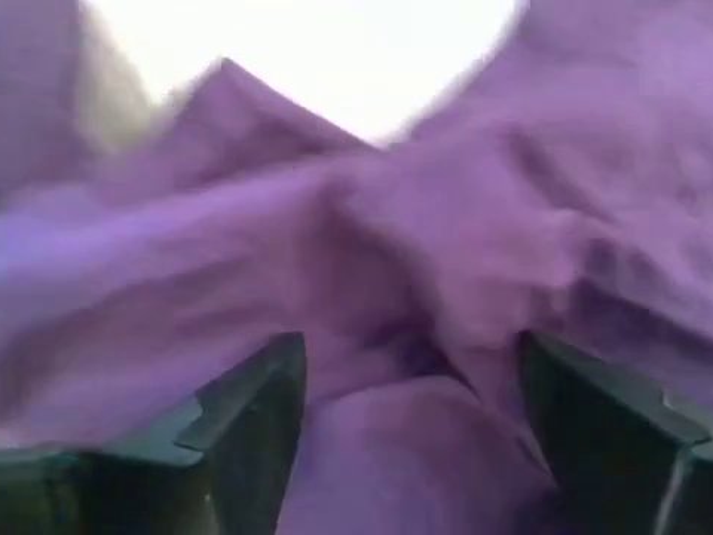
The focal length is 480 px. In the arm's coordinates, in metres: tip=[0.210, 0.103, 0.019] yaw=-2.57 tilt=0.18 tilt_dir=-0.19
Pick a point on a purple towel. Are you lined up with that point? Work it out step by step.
Purple towel: at (483, 251)
Where the gripper would land: (420, 335)
Offset right in the image ≈ 0.014 m
Offset up in the image ≈ 0.022 m
Image right, in the arm's axes = (cos(yaw), sin(yaw)) = (cos(-2.57), sin(-2.57)) = (-0.841, -0.541)
Image up, in the arm's axes = (-sin(yaw), cos(yaw)) = (0.541, -0.841)
Move = offset right * image right + offset up * image up = 0.014 * (-0.841, -0.541) + 0.022 * (0.541, -0.841) = (0.000, -0.026) m
Goal = tip + move = (0.210, 0.103) + (0.000, -0.026) = (0.210, 0.077) m
Distance to move = sqrt(0.000^2 + (-0.026)^2) = 0.026 m
Lined up (within 0.02 m)? 0.026 >= 0.02, so no
